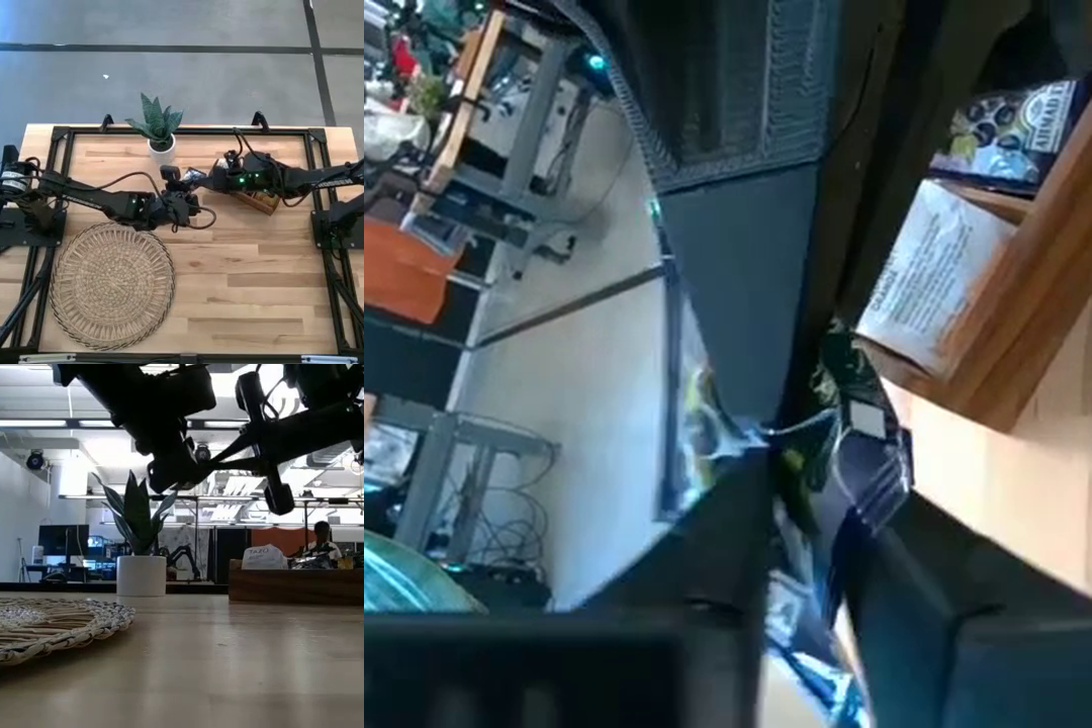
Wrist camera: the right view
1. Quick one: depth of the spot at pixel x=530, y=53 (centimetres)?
Around 348.0 centimetres.
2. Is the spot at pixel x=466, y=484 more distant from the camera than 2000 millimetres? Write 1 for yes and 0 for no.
1
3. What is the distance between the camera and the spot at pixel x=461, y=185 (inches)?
Around 133.2 inches.
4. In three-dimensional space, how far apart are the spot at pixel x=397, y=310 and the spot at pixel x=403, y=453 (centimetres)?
Around 112.5 centimetres.
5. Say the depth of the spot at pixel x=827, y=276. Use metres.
Around 0.089 metres.
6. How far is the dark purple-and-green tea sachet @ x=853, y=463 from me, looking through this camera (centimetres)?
Around 8.7 centimetres.
